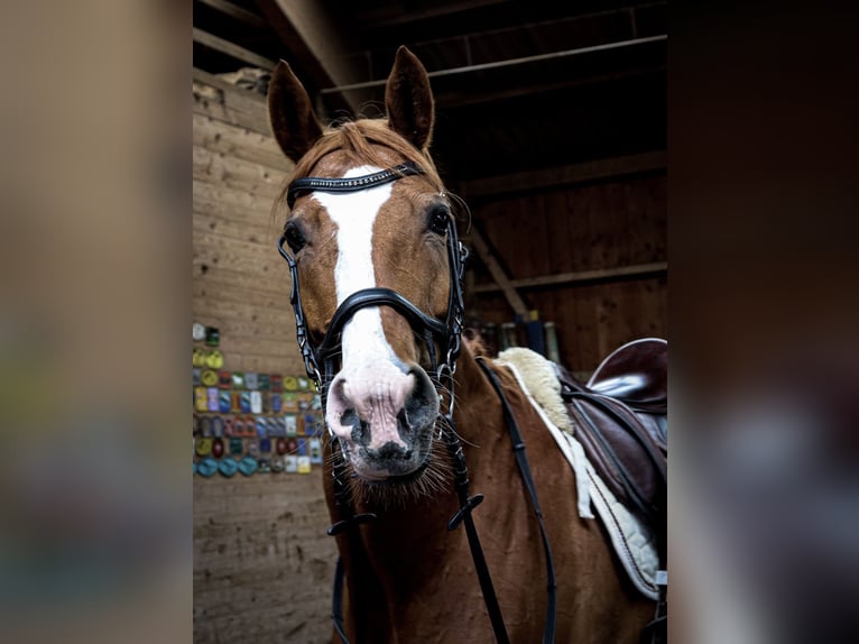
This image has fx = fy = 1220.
<question>depth of the brown leather saddle at (x=627, y=425)
Measure in centimeters.</question>
<answer>Roughly 288 centimeters</answer>
<question>what is distance of the fleece saddle pad to the camera
Measure in centimeters.</question>
<answer>Roughly 262 centimeters</answer>
